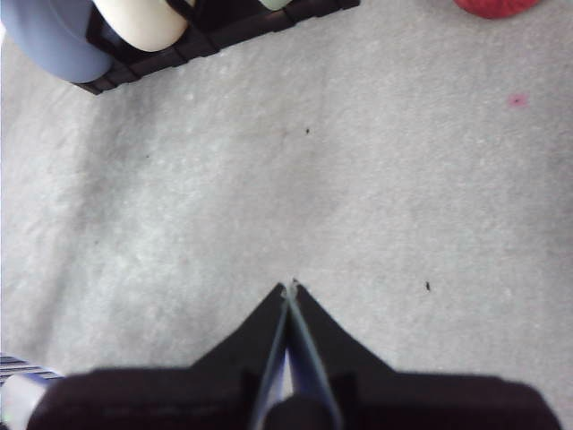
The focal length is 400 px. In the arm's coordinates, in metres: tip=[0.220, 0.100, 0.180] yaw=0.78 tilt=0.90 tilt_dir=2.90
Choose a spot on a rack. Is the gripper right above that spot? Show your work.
Rack: pixel (224, 31)
Where the gripper would land: (439, 340)
Error right in the picture ~ -0.171 m
Error up in the picture ~ 0.305 m
Picture right, in the arm's axes = (cos(yaw), sin(yaw)) = (cos(0.78), sin(0.78)) = (0.711, 0.703)
Picture up, in the arm's axes = (-sin(yaw), cos(yaw)) = (-0.703, 0.711)
Move = error right * picture right + error up * picture up = -0.171 * (0.711, 0.703) + 0.305 * (-0.703, 0.711) = (-0.336, 0.097) m
New position = tip + move = (0.220, 0.100) + (-0.336, 0.097) = (-0.116, 0.197) m
Distance to move = sqrt((-0.336)**2 + 0.097**2) = 0.350 m
Lined up (within 0.02 m)? 0.350 >= 0.02, so no
